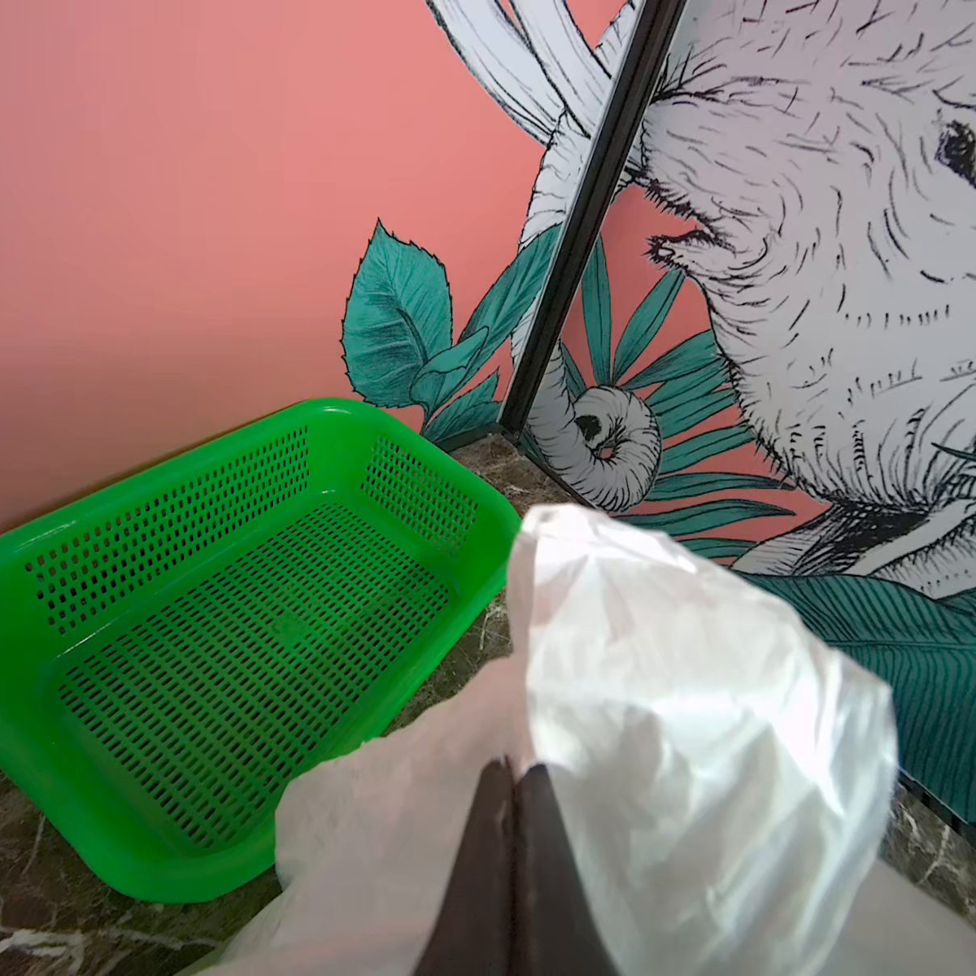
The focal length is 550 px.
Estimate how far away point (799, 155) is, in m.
0.543
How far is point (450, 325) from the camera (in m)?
0.661
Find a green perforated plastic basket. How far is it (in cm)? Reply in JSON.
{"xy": [161, 523], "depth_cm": 44.2}
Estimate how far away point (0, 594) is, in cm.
34.9
